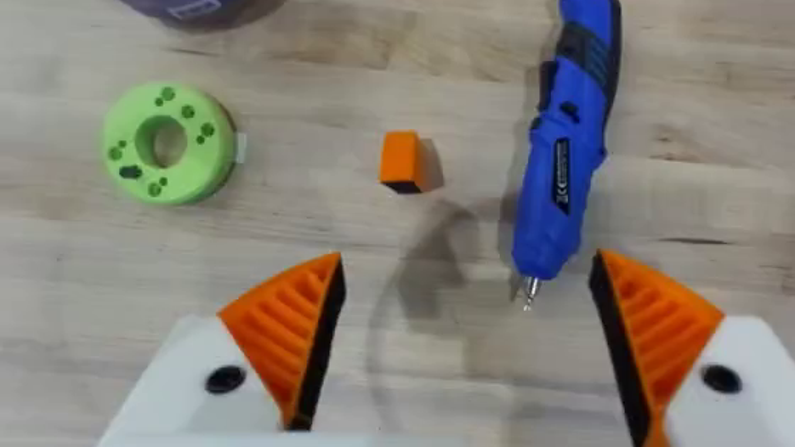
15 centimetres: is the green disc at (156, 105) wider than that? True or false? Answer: false
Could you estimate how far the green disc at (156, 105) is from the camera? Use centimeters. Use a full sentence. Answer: From the viewpoint of this photo, the green disc at (156, 105) is 37.0 centimetres away.
